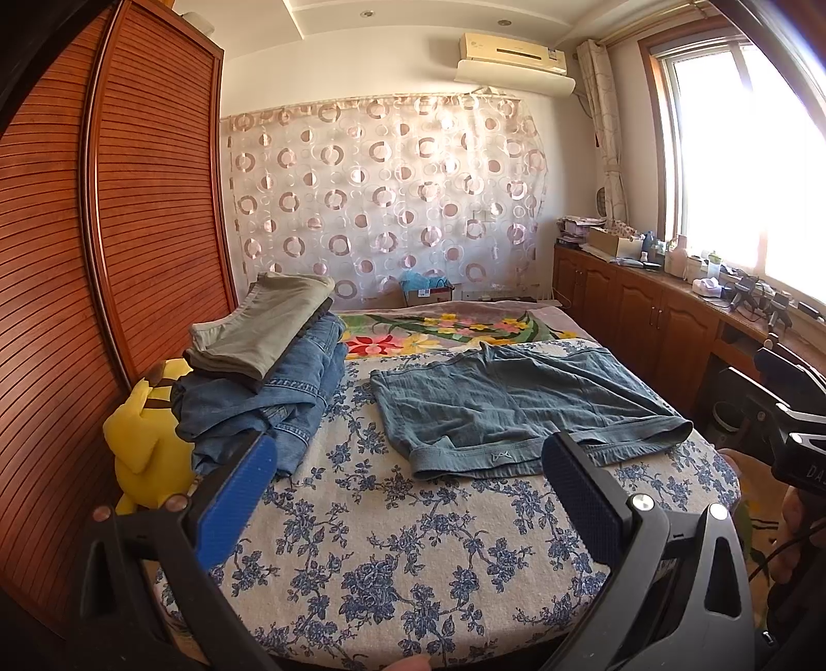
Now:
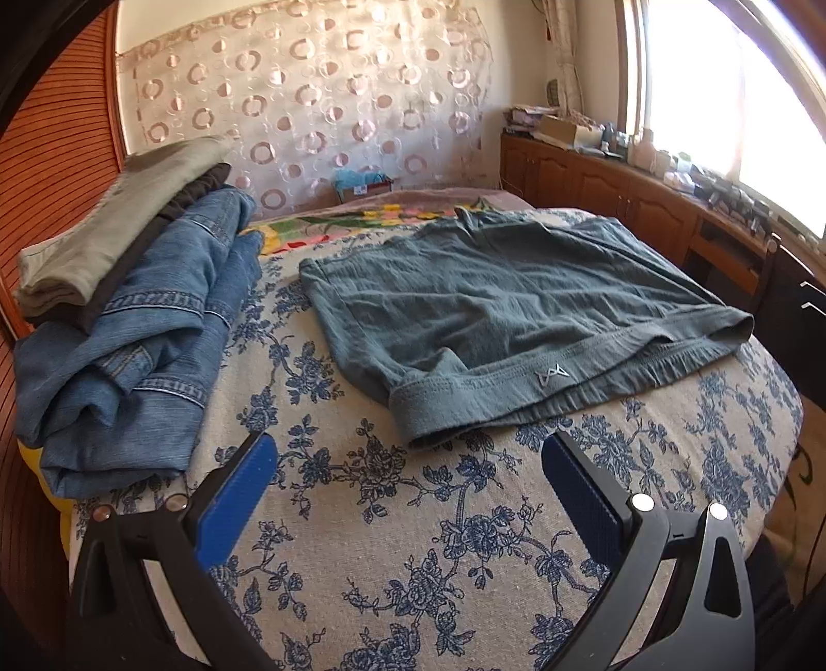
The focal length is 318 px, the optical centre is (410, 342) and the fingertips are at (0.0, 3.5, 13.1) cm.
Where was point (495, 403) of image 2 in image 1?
[462, 465]
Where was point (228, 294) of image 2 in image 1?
[327, 386]
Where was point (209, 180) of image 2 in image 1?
[320, 311]
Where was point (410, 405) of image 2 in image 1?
[418, 457]
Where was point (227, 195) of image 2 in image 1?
[332, 324]
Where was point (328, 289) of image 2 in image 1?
[388, 393]
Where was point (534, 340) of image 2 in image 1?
[498, 437]
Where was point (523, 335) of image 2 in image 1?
[492, 433]
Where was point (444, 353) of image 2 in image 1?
[443, 438]
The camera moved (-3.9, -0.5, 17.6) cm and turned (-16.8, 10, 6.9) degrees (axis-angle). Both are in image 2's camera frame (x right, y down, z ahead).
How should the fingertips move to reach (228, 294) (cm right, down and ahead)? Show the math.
In image 1: (327, 386)
Lens distortion: too large to triangulate
Depth by eye ≈ 22.3 cm
Right of the camera ≈ -14.6 cm
Down from the camera ≈ -3.8 cm
Offset = (right, down, depth) - fingertips = (-14.6, -3.8, 22.3) - (0.0, 3.5, 13.1) = (-14.6, -7.3, 9.2) cm
Is that point where the fingertips would close? no
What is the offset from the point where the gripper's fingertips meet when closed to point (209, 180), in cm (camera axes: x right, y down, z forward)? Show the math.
In image 1: (320, 311)
Lens distortion: too large to triangulate
Depth by eye ≈ 20.7 cm
Right of the camera ≈ -17.3 cm
Down from the camera ≈ -13.9 cm
Offset = (right, down, depth) - fingertips = (-17.3, -13.9, 20.7) - (0.0, 3.5, 13.1) = (-17.3, -17.4, 7.6) cm
Is that point where the fingertips would close? no
